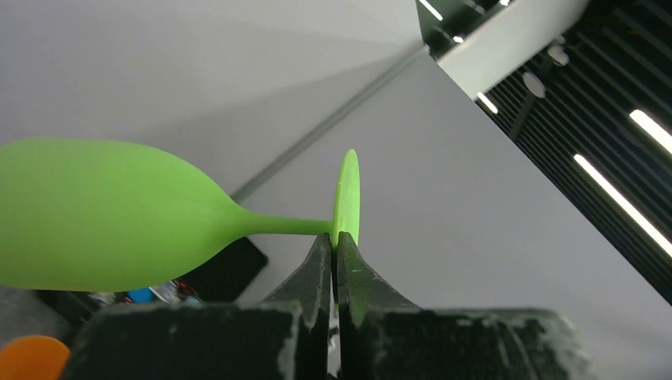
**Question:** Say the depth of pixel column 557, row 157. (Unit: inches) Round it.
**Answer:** 111 inches

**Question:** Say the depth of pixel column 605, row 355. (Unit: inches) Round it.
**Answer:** 30 inches

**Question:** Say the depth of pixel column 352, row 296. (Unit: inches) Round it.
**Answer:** 3 inches

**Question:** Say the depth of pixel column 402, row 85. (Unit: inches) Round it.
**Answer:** 41 inches

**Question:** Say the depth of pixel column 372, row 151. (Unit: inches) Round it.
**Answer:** 40 inches

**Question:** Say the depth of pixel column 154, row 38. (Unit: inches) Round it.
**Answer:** 23 inches

